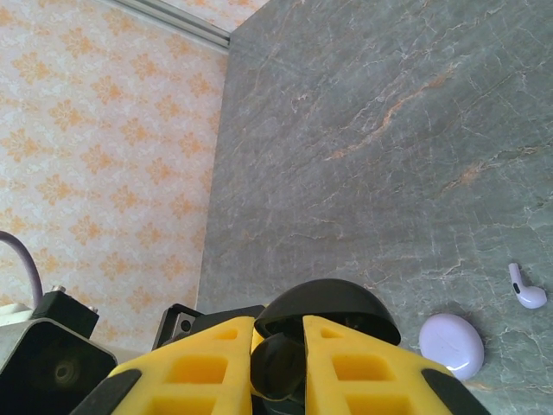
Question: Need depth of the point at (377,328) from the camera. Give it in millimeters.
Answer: 93 millimeters from the camera.

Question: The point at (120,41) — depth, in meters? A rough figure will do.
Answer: It's roughly 0.69 meters from the lens.

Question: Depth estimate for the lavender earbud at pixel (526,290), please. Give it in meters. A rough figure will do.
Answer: That's 0.23 meters.

